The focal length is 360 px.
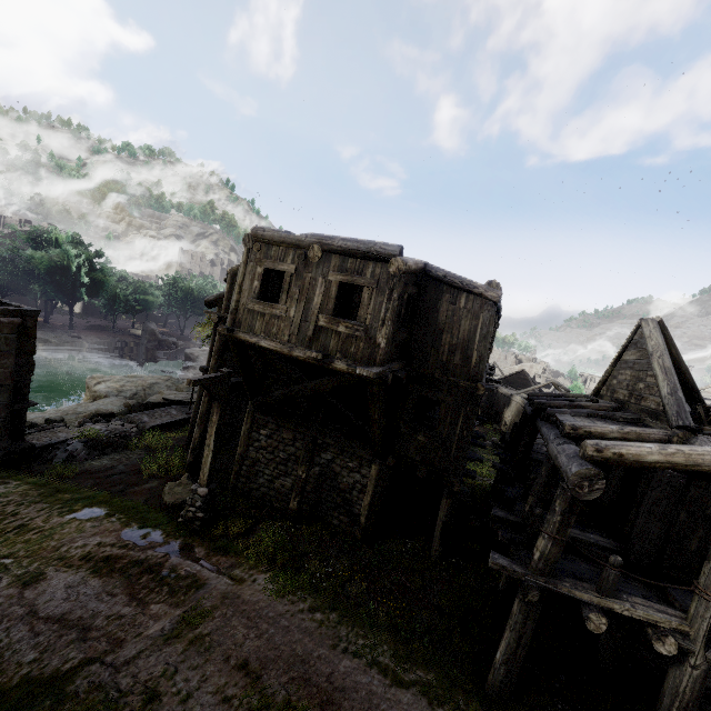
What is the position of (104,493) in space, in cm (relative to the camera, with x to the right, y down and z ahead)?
(-811, 448, 1151)

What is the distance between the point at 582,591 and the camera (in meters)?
6.37

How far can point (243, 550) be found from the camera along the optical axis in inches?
382

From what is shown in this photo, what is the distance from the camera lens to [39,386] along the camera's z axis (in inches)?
1241

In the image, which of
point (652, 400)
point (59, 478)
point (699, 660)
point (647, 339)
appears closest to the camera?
point (699, 660)

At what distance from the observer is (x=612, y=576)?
247 inches

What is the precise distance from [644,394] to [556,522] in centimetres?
621

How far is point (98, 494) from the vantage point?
1136 centimetres

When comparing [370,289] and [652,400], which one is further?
[652,400]

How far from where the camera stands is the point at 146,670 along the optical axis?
6.13 metres

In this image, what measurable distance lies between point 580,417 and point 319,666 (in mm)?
9238

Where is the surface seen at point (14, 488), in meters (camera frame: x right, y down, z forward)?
(-10.68, 4.16, 11.15)

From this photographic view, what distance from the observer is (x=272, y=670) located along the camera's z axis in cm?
650

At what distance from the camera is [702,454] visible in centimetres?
604

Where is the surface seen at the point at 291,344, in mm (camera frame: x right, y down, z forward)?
(-1703, -281, 9477)

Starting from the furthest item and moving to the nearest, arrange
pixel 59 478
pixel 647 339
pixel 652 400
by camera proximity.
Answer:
1. pixel 59 478
2. pixel 647 339
3. pixel 652 400

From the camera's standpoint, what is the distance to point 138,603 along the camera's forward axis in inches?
292

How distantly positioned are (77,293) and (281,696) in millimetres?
54278

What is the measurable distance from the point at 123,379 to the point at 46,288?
1101 inches

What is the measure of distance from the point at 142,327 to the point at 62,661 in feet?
195

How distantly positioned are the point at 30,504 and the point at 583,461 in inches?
564

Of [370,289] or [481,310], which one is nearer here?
[370,289]

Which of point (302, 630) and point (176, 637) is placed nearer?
point (176, 637)
